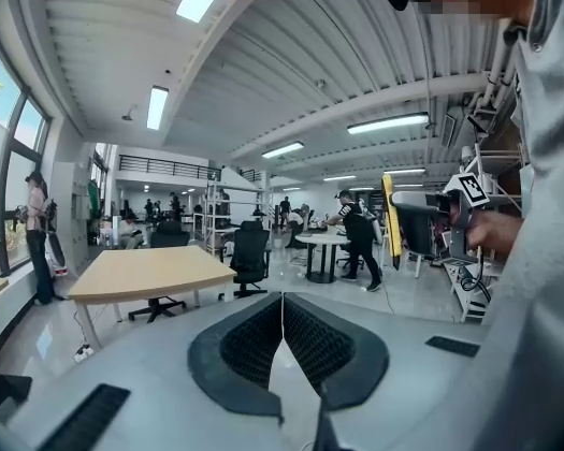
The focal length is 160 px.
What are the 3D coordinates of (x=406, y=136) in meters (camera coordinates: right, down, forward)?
(2.744, -1.896, 2.749)

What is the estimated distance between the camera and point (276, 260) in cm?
393.7

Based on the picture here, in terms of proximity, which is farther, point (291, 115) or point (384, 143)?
point (384, 143)

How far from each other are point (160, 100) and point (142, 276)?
203.3 centimetres

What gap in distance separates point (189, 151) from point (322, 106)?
11.919 ft

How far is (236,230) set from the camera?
238.1cm

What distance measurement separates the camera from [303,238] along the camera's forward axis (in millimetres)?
2745

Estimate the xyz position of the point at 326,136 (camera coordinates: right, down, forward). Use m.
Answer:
(0.994, -1.974, 3.268)

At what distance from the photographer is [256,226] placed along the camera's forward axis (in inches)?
94.98

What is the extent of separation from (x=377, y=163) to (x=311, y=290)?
463.6 centimetres

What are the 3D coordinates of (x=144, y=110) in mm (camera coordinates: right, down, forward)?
(-2395, -1964, 1900)

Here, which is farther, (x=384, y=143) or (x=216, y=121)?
(x=384, y=143)

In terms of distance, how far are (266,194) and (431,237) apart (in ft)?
17.352

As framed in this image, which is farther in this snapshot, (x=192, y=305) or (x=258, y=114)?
(x=258, y=114)

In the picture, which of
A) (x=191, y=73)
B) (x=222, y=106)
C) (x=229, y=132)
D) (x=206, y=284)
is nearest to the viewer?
(x=206, y=284)

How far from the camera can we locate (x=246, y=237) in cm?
233.3

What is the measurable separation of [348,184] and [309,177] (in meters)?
1.442

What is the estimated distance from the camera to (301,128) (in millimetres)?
2649

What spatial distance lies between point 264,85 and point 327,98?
934 millimetres

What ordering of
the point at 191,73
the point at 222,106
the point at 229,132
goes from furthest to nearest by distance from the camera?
the point at 229,132
the point at 222,106
the point at 191,73

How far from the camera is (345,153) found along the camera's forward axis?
403.0cm

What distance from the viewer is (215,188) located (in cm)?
389.0

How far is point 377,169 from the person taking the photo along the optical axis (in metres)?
5.007
